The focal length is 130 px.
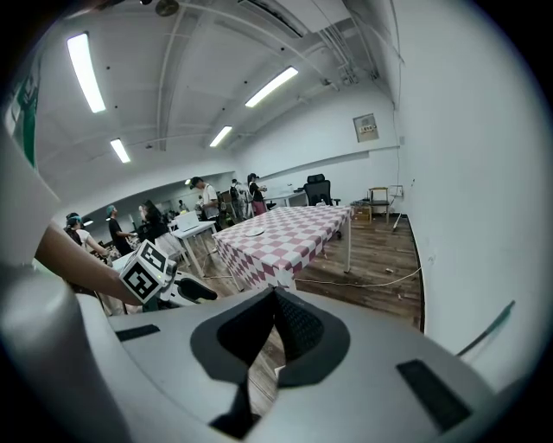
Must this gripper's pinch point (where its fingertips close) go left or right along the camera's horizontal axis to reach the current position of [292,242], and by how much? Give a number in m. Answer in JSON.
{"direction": "right", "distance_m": 0.095}

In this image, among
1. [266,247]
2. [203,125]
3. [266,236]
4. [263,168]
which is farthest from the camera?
[263,168]

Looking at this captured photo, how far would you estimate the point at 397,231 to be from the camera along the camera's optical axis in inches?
67.57

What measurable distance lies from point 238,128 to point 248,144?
34.55 inches

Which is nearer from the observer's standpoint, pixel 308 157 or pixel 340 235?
pixel 340 235

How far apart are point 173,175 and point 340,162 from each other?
199.70 inches

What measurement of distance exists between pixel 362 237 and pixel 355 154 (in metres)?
1.86

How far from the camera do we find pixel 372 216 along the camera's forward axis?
250.5 centimetres

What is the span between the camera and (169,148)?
10.928 feet

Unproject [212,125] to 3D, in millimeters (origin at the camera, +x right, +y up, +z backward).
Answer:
(-1909, 2968, -3148)

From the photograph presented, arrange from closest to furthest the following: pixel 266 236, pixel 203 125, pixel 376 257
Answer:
pixel 266 236 < pixel 376 257 < pixel 203 125

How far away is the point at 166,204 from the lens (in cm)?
471.9

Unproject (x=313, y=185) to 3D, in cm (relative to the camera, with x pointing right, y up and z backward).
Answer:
(71.5, 74.4, -243.9)

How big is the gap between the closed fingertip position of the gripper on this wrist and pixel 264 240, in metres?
0.72

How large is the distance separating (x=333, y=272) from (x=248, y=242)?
3.563ft

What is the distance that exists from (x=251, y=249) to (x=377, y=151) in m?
3.02

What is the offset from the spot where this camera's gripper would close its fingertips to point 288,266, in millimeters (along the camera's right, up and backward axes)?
(56, -126, -429)

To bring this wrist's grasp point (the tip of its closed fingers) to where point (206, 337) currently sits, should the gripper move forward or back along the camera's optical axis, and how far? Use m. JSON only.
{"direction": "back", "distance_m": 0.056}

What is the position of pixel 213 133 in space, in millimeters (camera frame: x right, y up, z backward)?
(-1847, 2657, -3189)

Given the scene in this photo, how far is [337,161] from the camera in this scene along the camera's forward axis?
277.0cm

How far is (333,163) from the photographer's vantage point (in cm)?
284.0

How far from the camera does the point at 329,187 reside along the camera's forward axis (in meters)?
2.34

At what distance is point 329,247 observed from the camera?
188.6cm

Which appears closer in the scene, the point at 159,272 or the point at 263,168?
the point at 159,272

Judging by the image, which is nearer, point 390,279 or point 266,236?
point 266,236

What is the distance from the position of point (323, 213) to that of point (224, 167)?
16.525 feet

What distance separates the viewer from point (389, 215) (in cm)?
230.3
